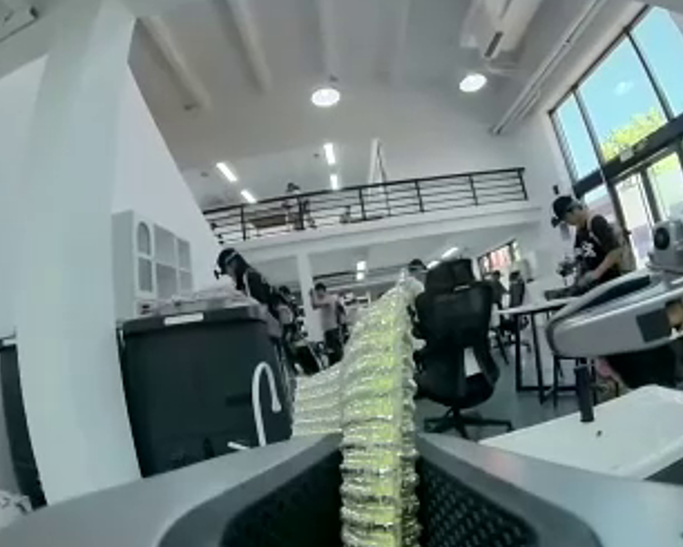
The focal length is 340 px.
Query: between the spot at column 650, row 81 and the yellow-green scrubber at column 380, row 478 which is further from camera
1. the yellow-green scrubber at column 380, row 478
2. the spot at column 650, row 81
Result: 2.
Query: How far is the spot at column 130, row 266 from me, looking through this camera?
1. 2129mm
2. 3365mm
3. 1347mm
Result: 1.
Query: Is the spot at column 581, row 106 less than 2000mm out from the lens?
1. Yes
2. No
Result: 2.
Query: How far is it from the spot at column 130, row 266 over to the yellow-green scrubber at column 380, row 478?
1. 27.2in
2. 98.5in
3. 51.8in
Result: 2.
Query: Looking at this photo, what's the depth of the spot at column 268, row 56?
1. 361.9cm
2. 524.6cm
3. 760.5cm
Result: 2.
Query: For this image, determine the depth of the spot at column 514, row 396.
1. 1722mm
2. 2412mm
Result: 2.
